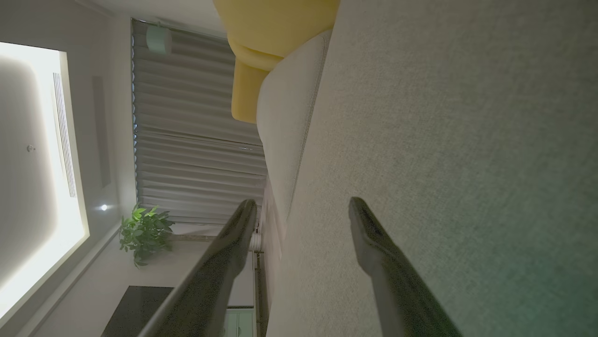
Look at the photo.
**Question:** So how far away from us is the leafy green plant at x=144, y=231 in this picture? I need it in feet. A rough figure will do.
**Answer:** 10 feet

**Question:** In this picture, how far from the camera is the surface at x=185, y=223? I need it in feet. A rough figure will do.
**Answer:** 13 feet

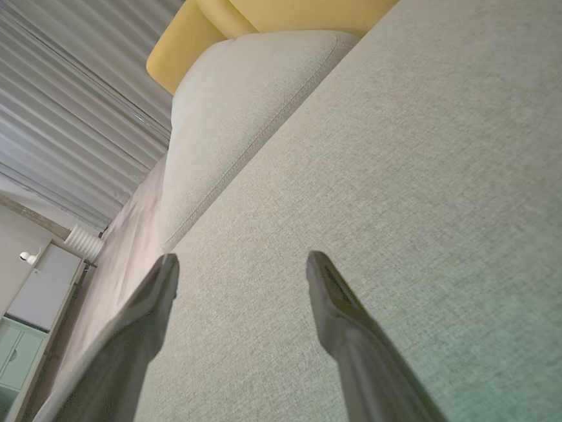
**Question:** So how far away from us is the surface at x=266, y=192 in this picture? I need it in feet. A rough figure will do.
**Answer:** 1 foot

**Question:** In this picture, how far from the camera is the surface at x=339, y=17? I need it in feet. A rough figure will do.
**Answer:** 2 feet

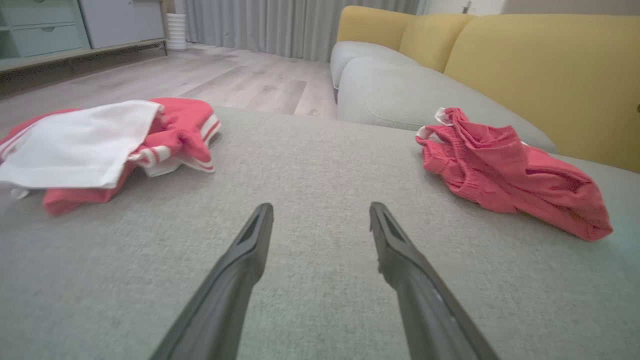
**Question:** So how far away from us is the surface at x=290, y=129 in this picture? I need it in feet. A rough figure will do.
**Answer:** 1 foot

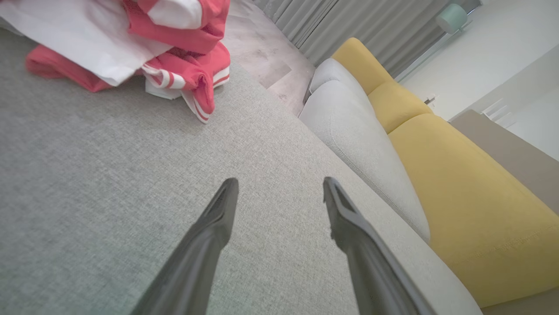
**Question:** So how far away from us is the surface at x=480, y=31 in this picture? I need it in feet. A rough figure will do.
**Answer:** 7 feet

